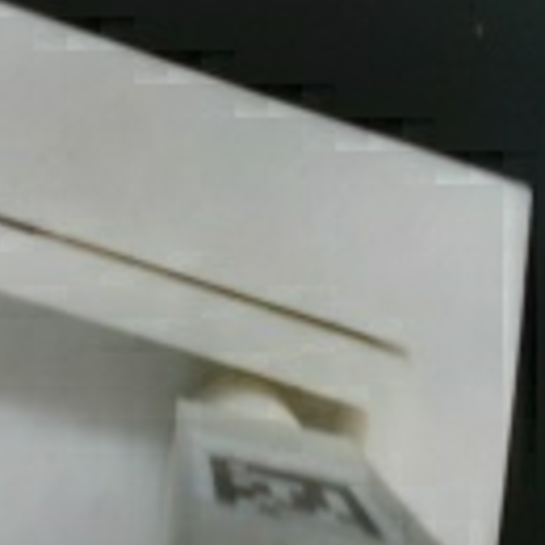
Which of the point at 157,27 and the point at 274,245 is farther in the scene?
the point at 157,27

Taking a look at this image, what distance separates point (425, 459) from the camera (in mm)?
121

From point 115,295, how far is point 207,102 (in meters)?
0.03

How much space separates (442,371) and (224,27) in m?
0.06

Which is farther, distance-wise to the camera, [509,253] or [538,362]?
[538,362]

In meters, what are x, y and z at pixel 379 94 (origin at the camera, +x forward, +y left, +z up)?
(0.150, -0.024, 0.022)

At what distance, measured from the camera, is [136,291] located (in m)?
0.11

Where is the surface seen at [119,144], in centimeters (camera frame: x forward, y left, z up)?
(11.4, 2.6, 1.2)

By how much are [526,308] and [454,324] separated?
1.61 inches

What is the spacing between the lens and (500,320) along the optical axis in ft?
0.40

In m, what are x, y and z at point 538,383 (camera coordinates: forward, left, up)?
(0.155, -0.061, -0.015)

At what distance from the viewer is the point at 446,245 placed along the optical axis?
0.399ft

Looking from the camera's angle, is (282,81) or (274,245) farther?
(282,81)

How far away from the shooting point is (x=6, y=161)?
0.11 meters

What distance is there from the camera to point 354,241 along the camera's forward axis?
0.392ft

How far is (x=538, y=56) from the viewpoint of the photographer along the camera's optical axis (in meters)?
0.15

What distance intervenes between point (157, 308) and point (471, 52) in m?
0.08

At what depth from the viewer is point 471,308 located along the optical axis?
0.12 metres

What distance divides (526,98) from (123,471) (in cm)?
10.1

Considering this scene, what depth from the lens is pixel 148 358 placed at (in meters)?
0.14

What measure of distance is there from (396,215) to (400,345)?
13 mm
